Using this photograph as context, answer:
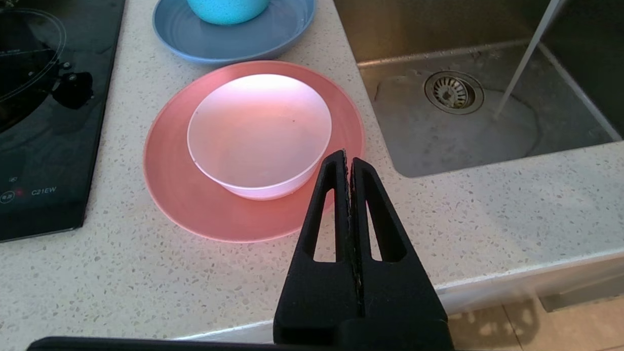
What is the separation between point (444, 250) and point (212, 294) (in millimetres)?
199

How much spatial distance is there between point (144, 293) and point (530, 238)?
1.096 ft

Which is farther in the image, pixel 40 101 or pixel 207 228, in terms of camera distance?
pixel 40 101

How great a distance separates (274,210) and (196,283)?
90 millimetres

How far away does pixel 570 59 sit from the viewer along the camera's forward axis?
0.667 m

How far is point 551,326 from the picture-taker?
2.932 feet

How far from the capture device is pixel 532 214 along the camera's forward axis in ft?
0.973

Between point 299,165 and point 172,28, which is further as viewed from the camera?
point 172,28

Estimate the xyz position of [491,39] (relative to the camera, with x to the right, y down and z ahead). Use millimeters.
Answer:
(391, -296, 719)

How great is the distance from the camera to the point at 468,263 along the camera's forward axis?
277 mm

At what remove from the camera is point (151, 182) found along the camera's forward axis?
289 mm

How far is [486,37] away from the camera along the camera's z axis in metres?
0.712

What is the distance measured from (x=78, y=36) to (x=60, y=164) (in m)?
0.193

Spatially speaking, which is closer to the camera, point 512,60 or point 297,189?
point 297,189

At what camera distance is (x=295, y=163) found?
12.05 inches

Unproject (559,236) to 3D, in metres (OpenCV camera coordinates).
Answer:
(0.217, 0.053, 0.286)

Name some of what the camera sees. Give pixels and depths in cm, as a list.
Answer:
- salmon plate [190, 204]: 28.7 cm

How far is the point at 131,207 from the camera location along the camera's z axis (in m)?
0.312
